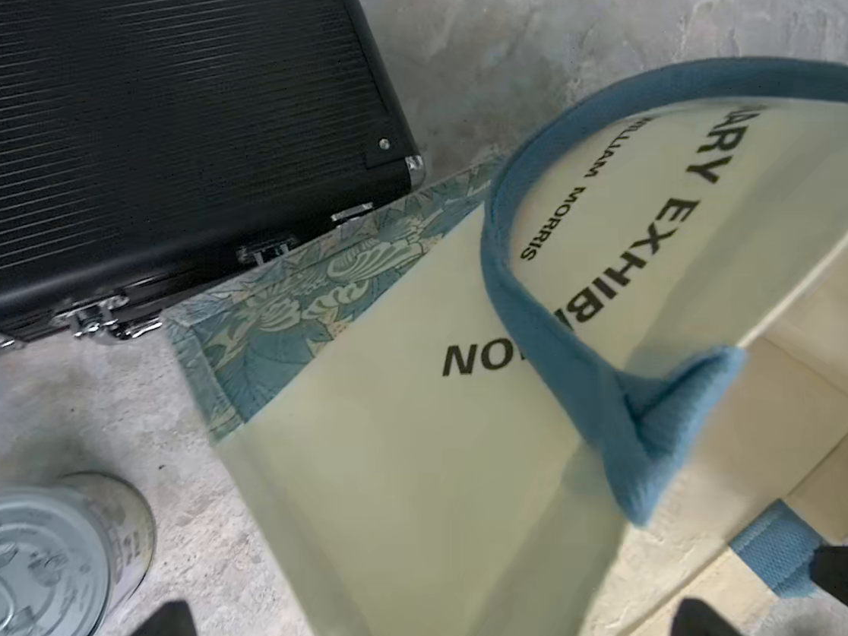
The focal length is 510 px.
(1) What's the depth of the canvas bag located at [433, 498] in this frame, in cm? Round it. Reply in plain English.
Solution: The estimated depth of the canvas bag from the camera is 15 cm.
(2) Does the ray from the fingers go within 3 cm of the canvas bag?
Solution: yep
